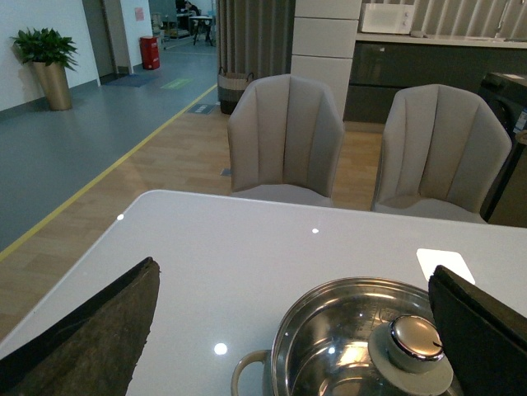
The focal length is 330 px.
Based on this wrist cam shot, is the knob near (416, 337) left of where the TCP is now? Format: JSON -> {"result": false}
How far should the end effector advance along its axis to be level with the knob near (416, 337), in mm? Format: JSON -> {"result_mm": 100}
